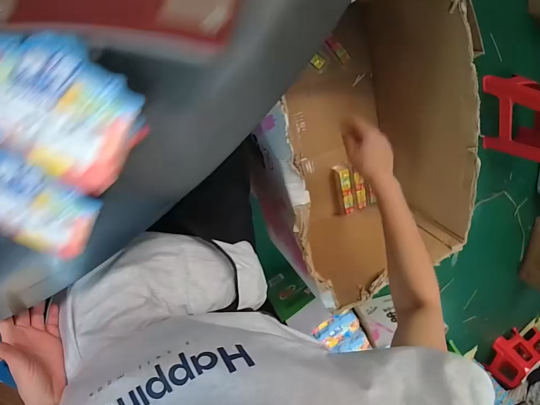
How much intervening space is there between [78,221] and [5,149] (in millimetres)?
89

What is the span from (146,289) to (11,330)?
0.17 m

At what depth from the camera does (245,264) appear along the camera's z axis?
1.381 ft

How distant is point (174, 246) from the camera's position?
38.4 cm

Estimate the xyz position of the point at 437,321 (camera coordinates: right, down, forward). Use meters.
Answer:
(0.220, 0.148, 0.378)

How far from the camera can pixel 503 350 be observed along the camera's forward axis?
2658 millimetres

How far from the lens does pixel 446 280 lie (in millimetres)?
1665

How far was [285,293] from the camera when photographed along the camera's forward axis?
1.12 meters

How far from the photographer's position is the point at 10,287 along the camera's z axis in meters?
0.24

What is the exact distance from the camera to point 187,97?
0.25m

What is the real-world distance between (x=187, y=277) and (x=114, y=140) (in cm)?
20.1

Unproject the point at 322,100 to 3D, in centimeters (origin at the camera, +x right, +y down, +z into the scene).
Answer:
(12.0, -23.9, 75.0)

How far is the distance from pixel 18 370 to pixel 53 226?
0.539 feet

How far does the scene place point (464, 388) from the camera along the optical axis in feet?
0.62

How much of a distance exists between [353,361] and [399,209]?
0.30 metres

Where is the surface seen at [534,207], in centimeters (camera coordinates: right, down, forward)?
(201.8, -4.6, 198.3)

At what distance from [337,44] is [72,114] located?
648mm

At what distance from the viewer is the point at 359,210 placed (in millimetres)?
848
